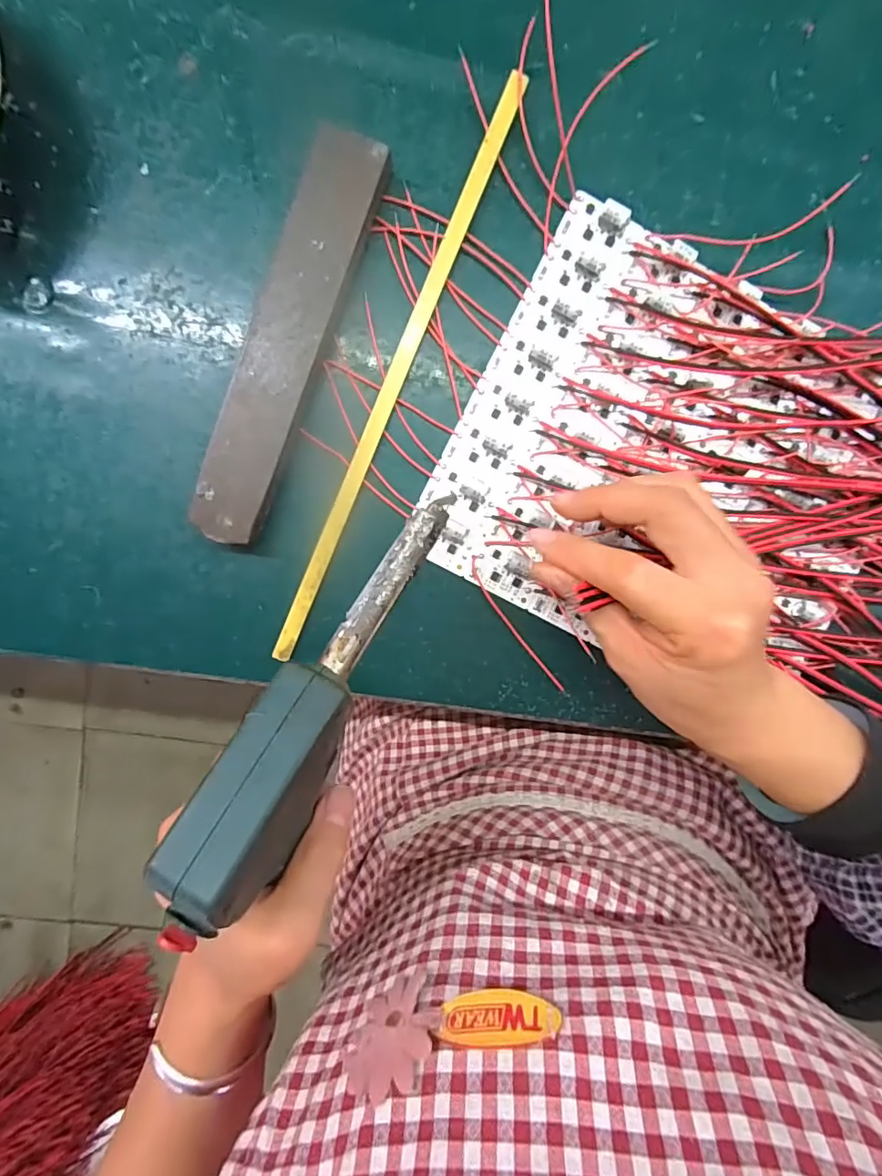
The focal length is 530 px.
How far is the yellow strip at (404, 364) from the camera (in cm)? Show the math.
Endpoints: (522, 73), (278, 659)
Actual size ≈ 32.5 cm
Apparent size = sqrt((522 - 278)^2 + (659 - 73)^2) = 635 px
Distance = focal length * actual size / apparent size = 530 * 32.5 / 635 = 27.1 cm
